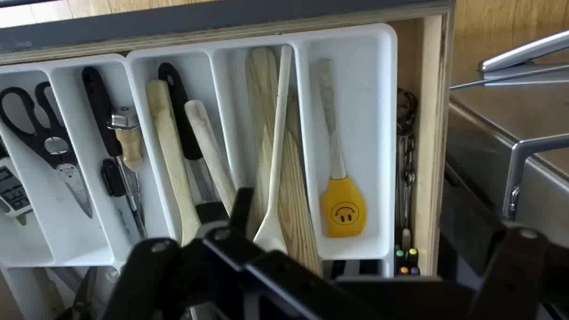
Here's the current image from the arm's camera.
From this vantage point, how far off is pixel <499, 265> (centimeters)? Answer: approximately 9.2 cm
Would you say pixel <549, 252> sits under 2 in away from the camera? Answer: no
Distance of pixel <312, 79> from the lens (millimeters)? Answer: approximately 397 mm
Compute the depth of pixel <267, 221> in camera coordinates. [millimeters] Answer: approximately 417 mm
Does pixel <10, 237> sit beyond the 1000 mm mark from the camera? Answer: no
